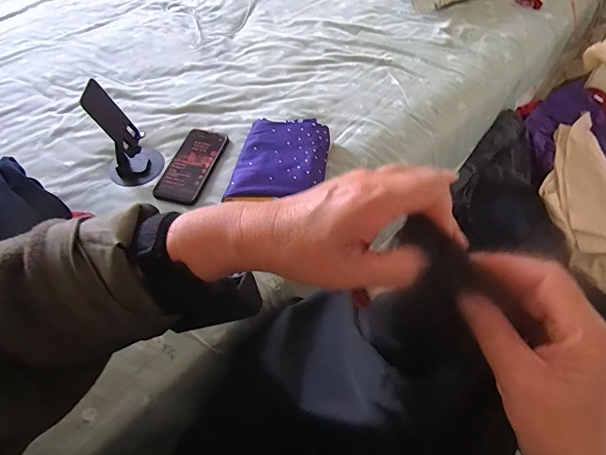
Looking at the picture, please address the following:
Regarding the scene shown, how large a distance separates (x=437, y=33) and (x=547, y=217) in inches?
20.21

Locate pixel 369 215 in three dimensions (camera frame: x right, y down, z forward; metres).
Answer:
(0.036, -0.006, 0.207)

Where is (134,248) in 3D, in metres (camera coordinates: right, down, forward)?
(-0.101, 0.013, 0.234)

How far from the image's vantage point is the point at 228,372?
582 millimetres

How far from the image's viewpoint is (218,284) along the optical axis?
0.275m

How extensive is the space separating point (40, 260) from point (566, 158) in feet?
3.578

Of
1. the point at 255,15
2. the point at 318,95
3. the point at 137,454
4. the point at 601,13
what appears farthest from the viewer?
the point at 601,13

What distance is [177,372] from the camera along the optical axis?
1.672 ft

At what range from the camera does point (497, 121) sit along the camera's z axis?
37.10 inches

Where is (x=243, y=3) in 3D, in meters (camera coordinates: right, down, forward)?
(-0.165, -0.619, 1.070)

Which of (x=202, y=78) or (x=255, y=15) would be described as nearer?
(x=202, y=78)

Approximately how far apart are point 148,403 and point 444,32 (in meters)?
0.982

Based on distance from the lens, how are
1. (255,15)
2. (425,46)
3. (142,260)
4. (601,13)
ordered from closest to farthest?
(142,260), (425,46), (255,15), (601,13)

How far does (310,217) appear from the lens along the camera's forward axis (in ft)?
0.715

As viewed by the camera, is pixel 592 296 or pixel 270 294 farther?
pixel 592 296

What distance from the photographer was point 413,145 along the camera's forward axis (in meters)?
0.731

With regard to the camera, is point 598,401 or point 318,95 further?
point 318,95

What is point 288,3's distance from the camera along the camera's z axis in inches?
42.31

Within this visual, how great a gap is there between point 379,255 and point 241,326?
38.5cm

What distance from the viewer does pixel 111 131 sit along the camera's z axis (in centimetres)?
63.0

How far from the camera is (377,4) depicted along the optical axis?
1.037m

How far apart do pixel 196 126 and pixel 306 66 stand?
0.981 feet

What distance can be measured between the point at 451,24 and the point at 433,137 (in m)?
0.384
